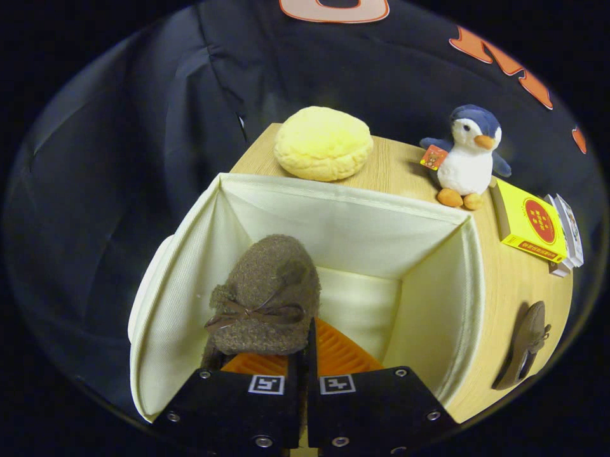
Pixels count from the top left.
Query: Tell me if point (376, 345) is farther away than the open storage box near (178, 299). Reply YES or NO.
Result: YES
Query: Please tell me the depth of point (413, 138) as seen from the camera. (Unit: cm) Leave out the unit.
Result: 50
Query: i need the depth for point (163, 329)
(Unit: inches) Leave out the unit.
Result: 4
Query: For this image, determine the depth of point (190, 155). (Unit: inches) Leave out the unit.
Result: 22
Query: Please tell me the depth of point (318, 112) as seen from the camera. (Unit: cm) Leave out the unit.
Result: 28
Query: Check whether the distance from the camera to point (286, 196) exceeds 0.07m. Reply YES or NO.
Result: YES
